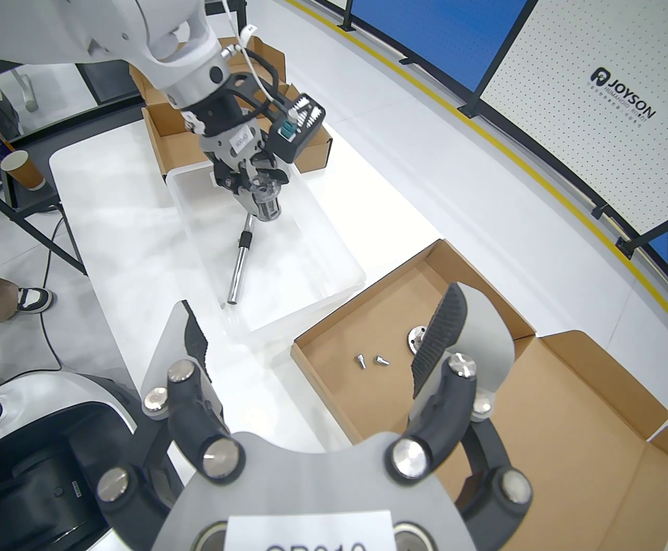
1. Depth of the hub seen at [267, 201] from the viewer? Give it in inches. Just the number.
14.2
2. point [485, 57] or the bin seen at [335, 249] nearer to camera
bin seen at [335, 249]
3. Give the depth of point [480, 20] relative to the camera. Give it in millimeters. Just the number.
1467
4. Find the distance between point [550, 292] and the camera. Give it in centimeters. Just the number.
125.0
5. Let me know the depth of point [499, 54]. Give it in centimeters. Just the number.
149.3
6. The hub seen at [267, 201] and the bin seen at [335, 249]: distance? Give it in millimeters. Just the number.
130
